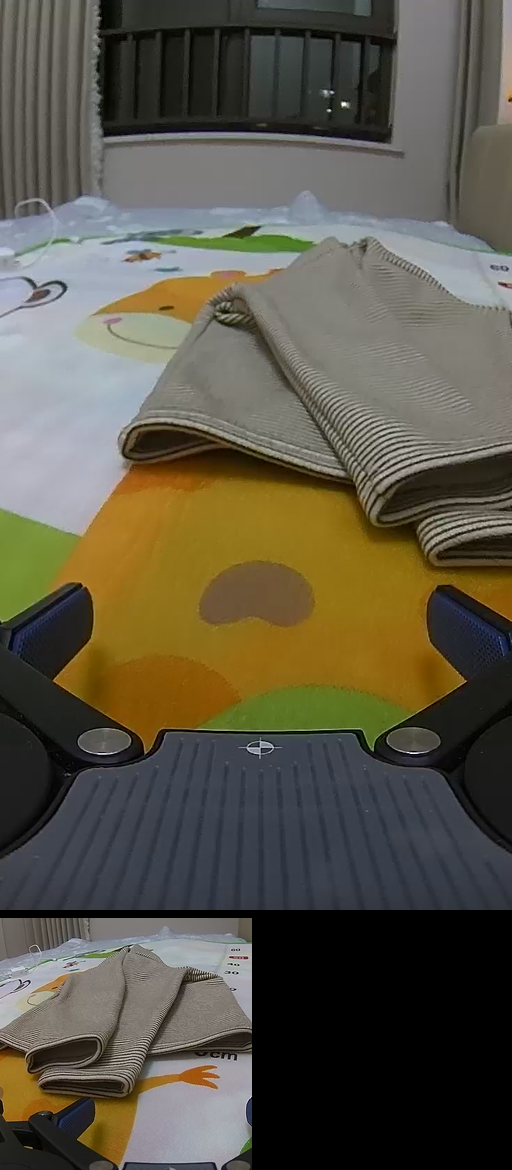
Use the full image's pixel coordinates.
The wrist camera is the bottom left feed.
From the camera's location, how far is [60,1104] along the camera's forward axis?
0.604ft

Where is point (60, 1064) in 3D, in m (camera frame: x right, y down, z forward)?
(-0.059, 0.018, 0.201)

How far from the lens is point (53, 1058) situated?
20.7 cm

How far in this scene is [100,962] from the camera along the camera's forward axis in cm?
67.8

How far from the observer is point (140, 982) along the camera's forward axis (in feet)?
1.229

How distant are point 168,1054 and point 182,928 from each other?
208.5 centimetres

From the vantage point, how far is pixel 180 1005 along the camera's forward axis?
293 mm

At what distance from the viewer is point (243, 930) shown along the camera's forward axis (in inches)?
40.99

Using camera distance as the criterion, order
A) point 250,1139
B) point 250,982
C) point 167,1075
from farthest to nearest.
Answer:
point 250,982 > point 167,1075 > point 250,1139

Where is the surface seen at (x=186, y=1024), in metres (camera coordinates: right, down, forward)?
(0.066, -0.022, 0.249)

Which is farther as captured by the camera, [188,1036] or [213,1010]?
[213,1010]

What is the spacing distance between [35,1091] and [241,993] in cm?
32.9

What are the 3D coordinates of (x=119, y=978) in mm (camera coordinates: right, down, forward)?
(-12, -105, 365)

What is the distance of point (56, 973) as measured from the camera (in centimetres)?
63.3

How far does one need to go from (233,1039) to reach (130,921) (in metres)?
2.165

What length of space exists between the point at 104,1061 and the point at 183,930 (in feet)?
6.935

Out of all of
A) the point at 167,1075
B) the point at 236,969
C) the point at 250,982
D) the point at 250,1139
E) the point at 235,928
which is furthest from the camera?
the point at 235,928

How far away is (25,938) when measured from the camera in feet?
6.826

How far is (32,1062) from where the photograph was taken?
21.0 cm

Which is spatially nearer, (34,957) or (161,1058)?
(161,1058)

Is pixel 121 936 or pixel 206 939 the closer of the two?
pixel 206 939

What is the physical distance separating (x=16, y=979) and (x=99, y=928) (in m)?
1.709

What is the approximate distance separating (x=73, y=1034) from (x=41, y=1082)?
5.0 cm
